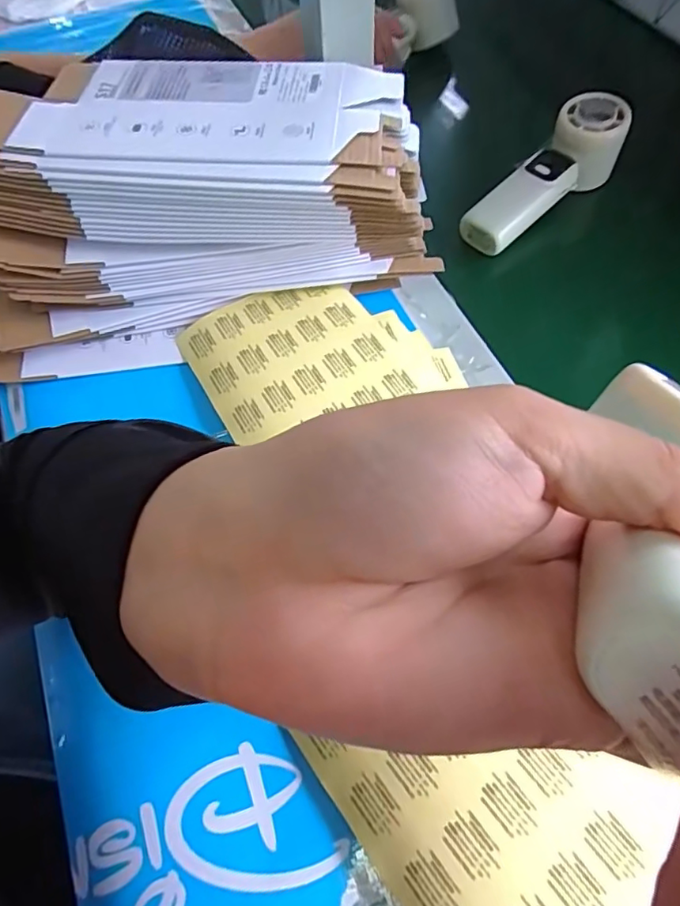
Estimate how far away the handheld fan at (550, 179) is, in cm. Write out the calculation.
Edge pixels: (623, 98), (483, 254)
Physical size ≈ 17.7 cm
Size in pixels = √((623 − 483)² + (254 − 98)²) = 210 px
Focal length ≈ 540 px
Distance from the camera = focal length × physical size ÷ size in pixels = 540 × 17.7 ÷ 210 = 45.5 cm
